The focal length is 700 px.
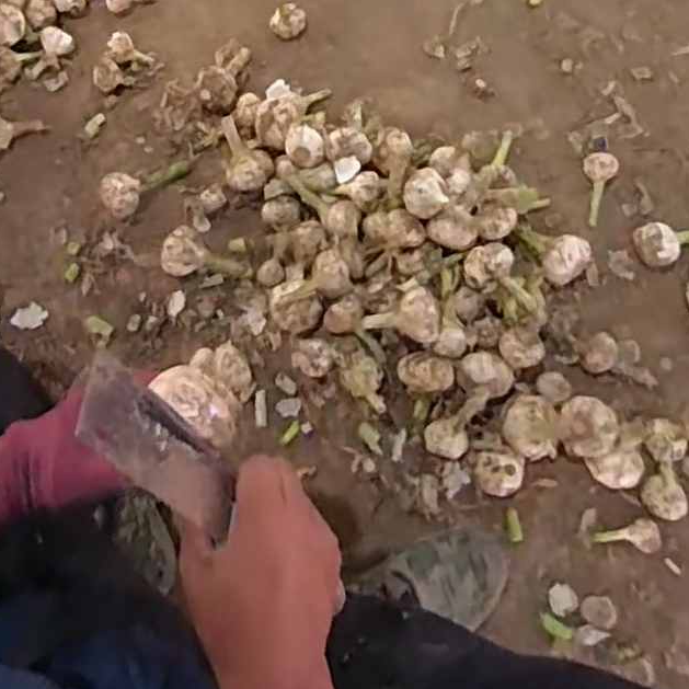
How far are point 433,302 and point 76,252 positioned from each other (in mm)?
514

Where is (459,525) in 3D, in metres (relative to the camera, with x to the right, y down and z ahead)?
(0.127, 0.194, 0.882)

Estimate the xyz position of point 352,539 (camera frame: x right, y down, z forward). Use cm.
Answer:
(0.4, 21.3, 88.1)

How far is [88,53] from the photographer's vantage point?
3.497 ft

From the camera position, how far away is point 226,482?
44.4 centimetres

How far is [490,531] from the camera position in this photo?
88.2 cm

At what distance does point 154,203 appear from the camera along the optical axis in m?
1.006

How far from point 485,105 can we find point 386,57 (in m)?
0.176

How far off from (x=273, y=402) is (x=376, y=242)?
0.808ft

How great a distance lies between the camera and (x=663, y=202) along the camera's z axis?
1.022 metres

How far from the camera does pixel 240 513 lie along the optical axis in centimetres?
43.0

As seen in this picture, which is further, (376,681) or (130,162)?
(130,162)

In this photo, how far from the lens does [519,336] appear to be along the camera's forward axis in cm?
87.9

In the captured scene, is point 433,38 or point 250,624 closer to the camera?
point 250,624

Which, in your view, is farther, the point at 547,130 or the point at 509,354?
the point at 547,130

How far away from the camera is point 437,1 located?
3.559 feet

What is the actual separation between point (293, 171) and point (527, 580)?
57.6cm

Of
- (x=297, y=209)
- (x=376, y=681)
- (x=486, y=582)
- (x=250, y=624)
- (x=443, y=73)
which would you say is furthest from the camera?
(x=443, y=73)

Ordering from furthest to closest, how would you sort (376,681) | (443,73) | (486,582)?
(443,73) → (486,582) → (376,681)

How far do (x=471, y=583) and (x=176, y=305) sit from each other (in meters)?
0.487

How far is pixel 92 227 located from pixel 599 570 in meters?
0.782

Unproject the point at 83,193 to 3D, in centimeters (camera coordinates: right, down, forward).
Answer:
(-39.5, -22.9, 100.3)

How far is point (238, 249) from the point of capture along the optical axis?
0.935m
